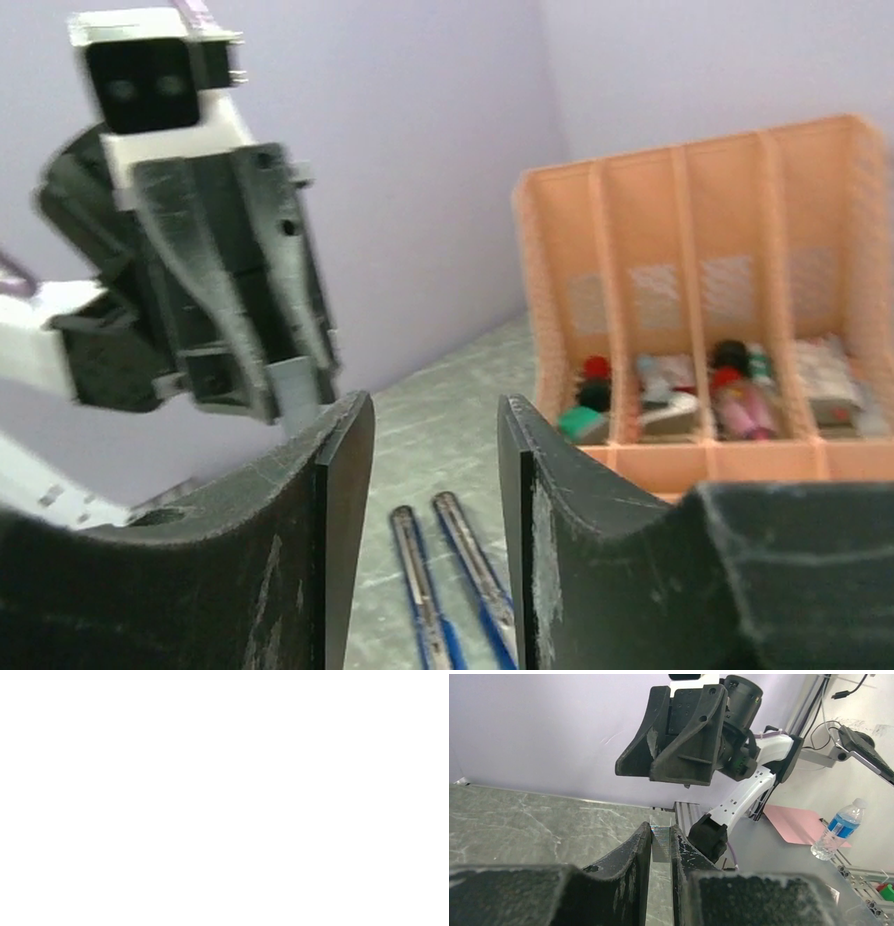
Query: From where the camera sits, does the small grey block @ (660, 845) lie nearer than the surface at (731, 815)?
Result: yes
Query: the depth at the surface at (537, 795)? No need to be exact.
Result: The depth is 72 centimeters.
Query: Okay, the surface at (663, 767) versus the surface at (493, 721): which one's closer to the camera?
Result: The surface at (663, 767) is closest.
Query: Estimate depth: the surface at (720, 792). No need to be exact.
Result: About 83 centimeters from the camera.
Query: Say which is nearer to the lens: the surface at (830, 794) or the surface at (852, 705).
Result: The surface at (852, 705).
